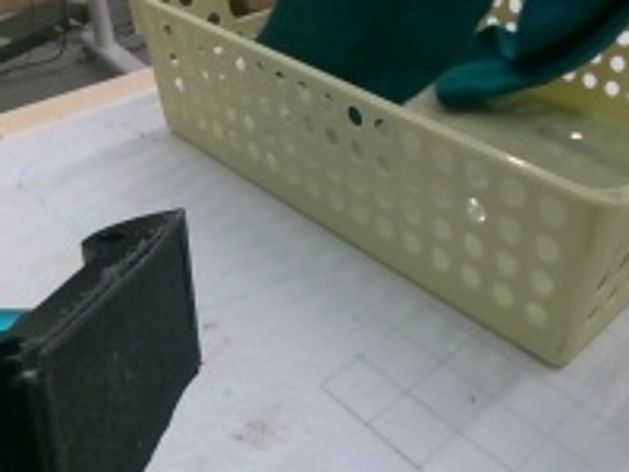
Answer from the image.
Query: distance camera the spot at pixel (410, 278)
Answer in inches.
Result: Approximately 11.6 inches
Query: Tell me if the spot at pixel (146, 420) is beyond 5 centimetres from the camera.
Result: Yes
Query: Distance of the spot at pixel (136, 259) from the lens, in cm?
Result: Approximately 8.6 centimetres
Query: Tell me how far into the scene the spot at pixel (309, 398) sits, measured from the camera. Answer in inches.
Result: Approximately 9.9 inches
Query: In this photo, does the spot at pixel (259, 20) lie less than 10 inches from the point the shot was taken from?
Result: No
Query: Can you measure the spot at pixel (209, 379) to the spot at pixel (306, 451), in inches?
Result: Approximately 2.0 inches
